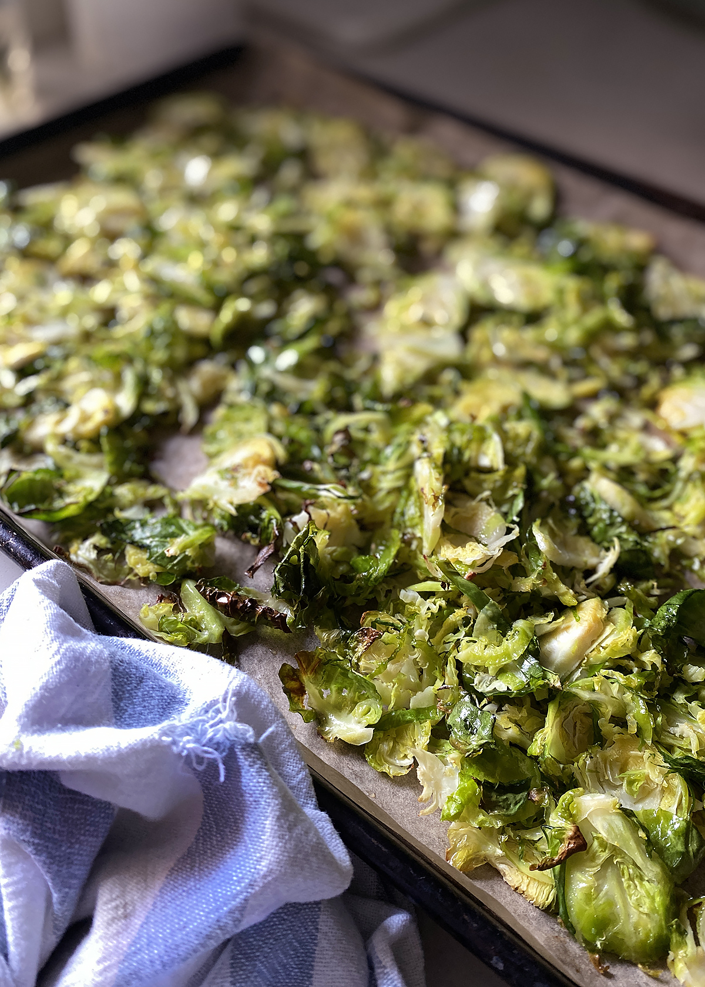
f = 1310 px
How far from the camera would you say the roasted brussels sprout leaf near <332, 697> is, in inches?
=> 11.6
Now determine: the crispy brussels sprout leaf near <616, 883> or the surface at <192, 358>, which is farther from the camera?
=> surface at <192, 358>
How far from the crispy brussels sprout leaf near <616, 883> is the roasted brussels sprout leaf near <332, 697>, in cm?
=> 7.3
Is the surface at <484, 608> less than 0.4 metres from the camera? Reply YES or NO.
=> YES
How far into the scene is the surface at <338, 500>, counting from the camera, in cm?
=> 32.5
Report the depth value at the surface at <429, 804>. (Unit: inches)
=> 11.1
